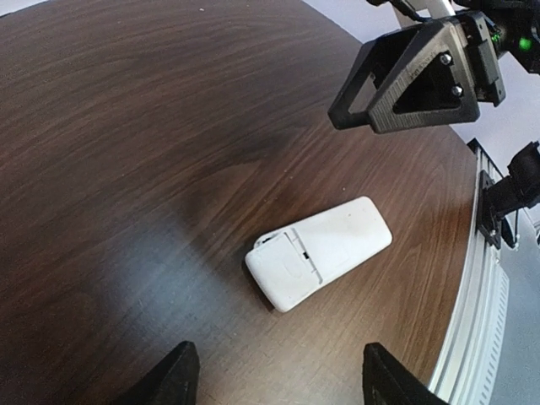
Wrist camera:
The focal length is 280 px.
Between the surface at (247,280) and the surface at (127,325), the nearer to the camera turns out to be the surface at (127,325).
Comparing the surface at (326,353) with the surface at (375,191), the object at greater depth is the surface at (375,191).
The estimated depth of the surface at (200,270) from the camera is 0.191 m.
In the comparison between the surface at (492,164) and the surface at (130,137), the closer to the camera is the surface at (130,137).
